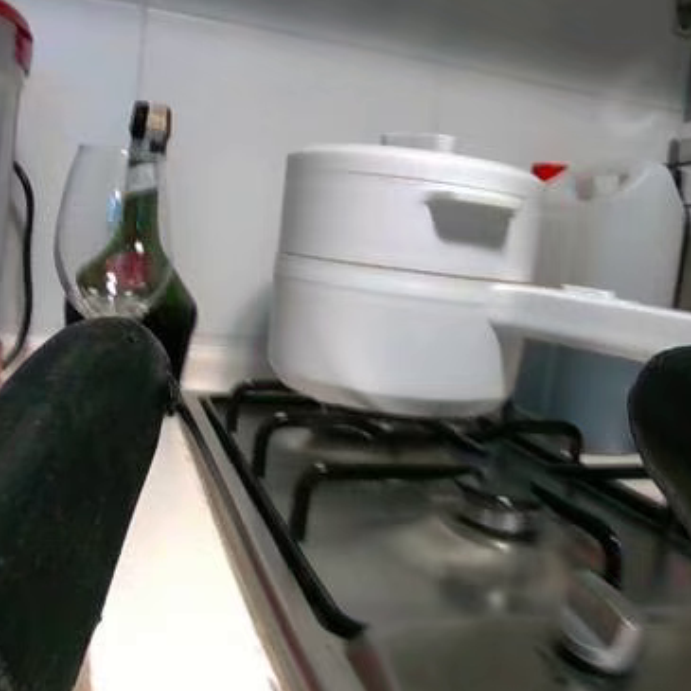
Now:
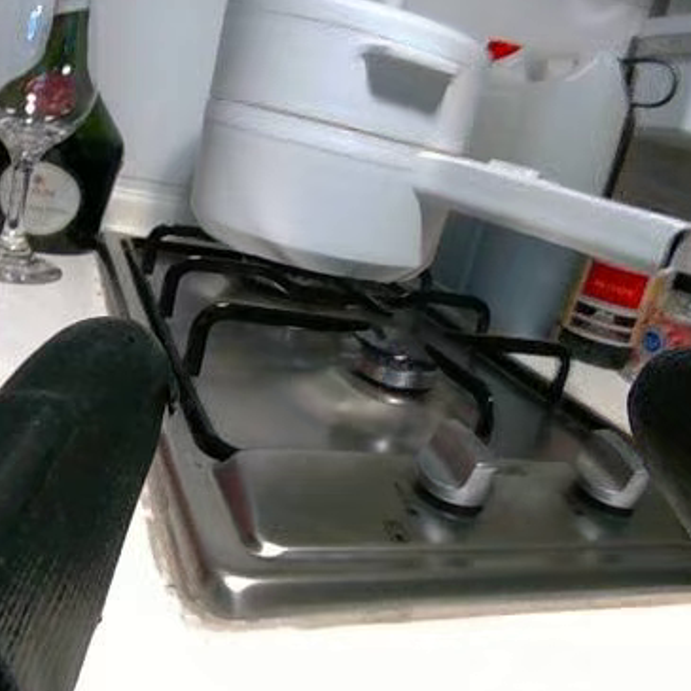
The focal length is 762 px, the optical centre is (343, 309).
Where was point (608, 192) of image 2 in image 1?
[677, 295]
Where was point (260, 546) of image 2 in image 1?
out of view
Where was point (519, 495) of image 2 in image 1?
[669, 648]
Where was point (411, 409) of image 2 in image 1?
[524, 554]
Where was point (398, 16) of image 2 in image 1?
[456, 161]
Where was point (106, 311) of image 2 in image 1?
[199, 478]
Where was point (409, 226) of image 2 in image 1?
[489, 359]
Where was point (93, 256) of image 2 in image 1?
[176, 420]
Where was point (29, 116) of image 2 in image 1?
[110, 293]
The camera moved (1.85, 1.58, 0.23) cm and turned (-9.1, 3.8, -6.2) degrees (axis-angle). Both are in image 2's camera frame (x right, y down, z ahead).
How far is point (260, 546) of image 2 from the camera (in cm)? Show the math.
Same point in image 1: out of view, so can't triangulate
Depth: about 23.4 cm
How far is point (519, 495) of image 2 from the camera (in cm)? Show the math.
Same point in image 1: (669, 648)
Lens distortion: small
Without the rotation = (669, 648) rotated by (9.1, -3.8, 6.2) degrees = (565, 533)
Parallax in x = 565 - 519 = 46 px
Pixels from centre = 565 - 343 = 222 px
Depth = (focal length * move right - pixels from centre * move ahead) / parallax = (762 * 1.85 - 222 * 0.23) / 46 = (1409.7 - 51.06) / 46 = 1358.64 / 46 = 29.5 cm
